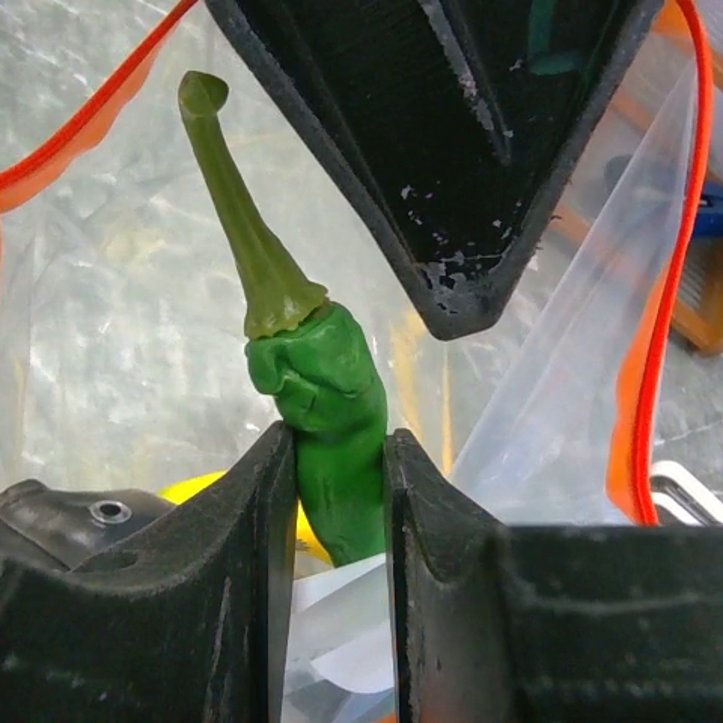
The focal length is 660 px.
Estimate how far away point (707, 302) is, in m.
0.564
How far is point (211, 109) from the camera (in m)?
0.106
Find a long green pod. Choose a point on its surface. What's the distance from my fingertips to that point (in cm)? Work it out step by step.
Where the fingertips would meet: pixel (343, 440), depth ≈ 14.9 cm
Long green pod: pixel (311, 360), depth ≈ 12.1 cm
Ahead = object depth - fingertip depth = 12.1 - 14.9 = -2.8 cm
Right of the fingertips ≈ -0.5 cm
Down from the fingertips ≈ -1.8 cm
Straight-line distance = √(ahead² + right² + down²) = √((-2.8)² + (-0.5)² + (-1.8)²) = 3.4 cm
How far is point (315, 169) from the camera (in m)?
0.439
